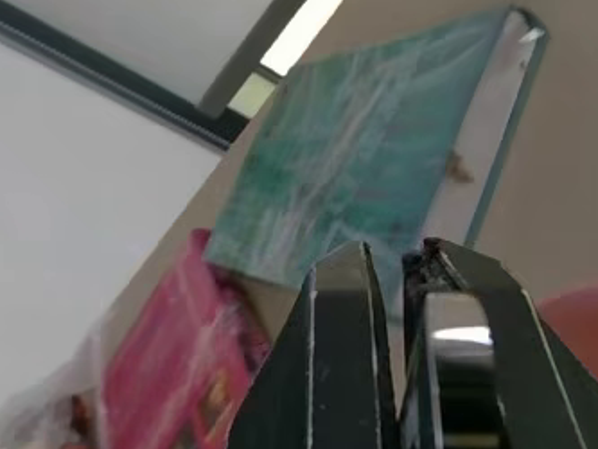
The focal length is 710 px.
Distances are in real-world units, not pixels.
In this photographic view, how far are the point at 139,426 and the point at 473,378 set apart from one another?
47.7cm

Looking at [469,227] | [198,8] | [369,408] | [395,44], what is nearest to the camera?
[369,408]

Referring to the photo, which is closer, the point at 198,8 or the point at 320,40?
the point at 320,40

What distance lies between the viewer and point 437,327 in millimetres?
66

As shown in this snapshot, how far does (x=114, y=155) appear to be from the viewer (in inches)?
32.89

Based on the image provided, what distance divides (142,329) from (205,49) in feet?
1.228

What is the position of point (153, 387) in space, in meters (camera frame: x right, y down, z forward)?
(-0.104, 0.117, 0.514)

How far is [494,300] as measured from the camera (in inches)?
3.00

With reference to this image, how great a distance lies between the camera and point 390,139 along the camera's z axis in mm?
393

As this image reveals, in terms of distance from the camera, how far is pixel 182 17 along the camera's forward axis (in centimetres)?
79.9

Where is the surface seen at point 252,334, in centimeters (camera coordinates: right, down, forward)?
(-2.9, 7.0, 45.2)

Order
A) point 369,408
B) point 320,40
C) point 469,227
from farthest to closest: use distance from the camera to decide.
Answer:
point 320,40
point 469,227
point 369,408

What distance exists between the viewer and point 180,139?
834 mm

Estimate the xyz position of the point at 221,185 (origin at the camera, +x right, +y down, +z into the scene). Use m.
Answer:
(-0.068, -0.034, 0.631)

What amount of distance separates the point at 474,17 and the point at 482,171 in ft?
0.315

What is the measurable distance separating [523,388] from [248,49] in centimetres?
78.6

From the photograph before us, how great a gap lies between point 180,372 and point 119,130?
0.418 meters

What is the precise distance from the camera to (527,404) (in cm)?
6.4

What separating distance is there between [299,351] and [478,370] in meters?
0.018

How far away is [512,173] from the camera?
337 mm

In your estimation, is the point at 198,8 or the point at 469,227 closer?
the point at 469,227

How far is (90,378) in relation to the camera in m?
0.601

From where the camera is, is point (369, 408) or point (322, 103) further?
point (322, 103)
